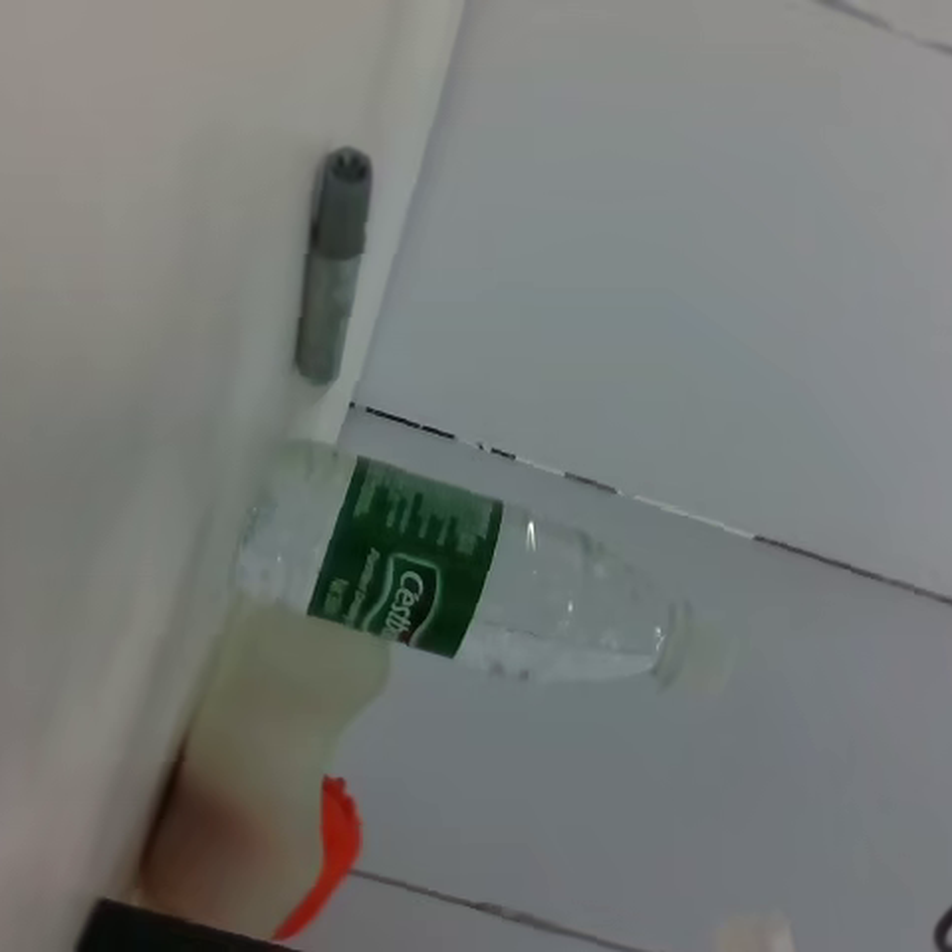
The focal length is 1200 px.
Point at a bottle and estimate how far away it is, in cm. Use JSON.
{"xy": [476, 586], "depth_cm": 40.0}
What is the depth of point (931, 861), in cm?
80.1
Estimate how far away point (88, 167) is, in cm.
12.9
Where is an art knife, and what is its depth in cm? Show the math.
Pixel: (330, 256)
Opposite edges: (307, 263), (358, 269)
Size in the image = √((358 - 307)² + (269 - 263)²) = 51 px
True size ≈ 1.4 cm
Distance from the camera = focal length × true size / size in the image = 1200 × 1.4 / 51 = 32.9 cm
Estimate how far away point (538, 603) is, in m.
0.406
